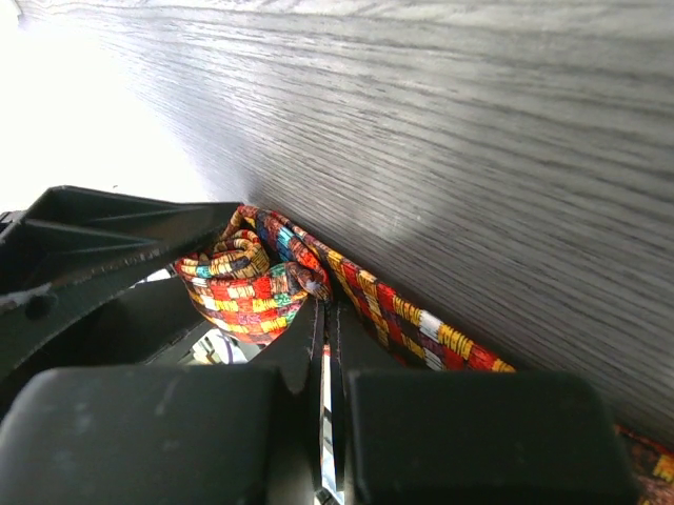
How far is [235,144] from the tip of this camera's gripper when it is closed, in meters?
0.068

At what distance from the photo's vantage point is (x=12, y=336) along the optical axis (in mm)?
119

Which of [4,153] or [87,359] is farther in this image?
[4,153]

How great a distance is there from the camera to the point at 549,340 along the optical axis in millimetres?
81

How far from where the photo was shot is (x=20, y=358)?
123mm

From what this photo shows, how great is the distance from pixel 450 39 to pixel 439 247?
0.044 m

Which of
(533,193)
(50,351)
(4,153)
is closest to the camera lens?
(533,193)

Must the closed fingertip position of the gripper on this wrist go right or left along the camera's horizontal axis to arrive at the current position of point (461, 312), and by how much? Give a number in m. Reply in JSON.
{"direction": "right", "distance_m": 0.033}

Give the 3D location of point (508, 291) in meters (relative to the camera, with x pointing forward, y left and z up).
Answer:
(0.083, -0.034, -0.008)

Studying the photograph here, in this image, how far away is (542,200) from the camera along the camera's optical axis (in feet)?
0.211

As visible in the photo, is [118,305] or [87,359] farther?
[118,305]

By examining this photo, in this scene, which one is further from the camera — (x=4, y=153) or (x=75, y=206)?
(x=4, y=153)

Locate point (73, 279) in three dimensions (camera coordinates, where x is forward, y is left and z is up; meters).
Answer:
(0.133, 0.087, -0.009)

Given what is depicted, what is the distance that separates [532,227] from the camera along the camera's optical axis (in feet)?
0.226

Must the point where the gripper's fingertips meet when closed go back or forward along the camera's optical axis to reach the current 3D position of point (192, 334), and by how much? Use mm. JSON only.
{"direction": "forward", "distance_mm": 27}

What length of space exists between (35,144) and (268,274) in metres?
0.670

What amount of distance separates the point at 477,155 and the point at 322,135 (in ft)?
0.150

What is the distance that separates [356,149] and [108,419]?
0.255 feet

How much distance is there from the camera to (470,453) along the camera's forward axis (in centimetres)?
3.0

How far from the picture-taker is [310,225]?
5.62 inches

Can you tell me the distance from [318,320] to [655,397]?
0.075m

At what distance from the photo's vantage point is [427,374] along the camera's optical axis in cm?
3.4

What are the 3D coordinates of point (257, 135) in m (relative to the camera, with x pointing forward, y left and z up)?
(0.134, 0.026, 0.038)

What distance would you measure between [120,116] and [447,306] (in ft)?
0.979

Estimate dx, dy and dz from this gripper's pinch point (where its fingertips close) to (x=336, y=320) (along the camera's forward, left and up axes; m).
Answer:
(-0.027, -0.002, -0.002)

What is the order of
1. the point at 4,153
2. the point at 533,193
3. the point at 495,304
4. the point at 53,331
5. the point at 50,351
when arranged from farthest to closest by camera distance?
1. the point at 4,153
2. the point at 50,351
3. the point at 53,331
4. the point at 495,304
5. the point at 533,193

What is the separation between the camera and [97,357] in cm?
17.1
